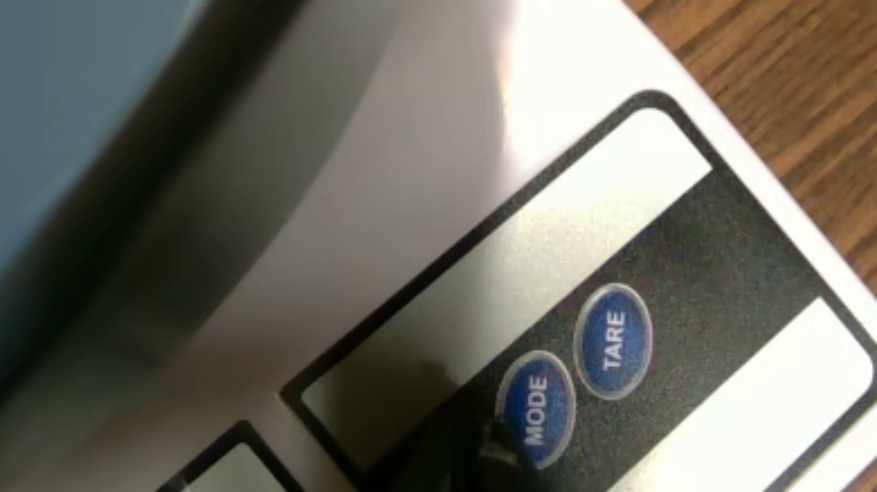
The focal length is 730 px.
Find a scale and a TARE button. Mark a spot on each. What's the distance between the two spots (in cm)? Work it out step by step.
Scale: at (549, 254), depth ≈ 10.2 cm
TARE button: at (615, 322), depth ≈ 10.2 cm
Gap in the image plane ≈ 1.3 cm
Depth gap = 10.2 - 10.2 = 0.0 cm
Total distance = √(gap in the image plane² + depth gap²) = √(1.3² + 0.0²) = 1.3 cm
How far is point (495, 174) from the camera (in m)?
0.10
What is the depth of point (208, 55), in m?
0.10
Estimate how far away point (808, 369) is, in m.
0.10
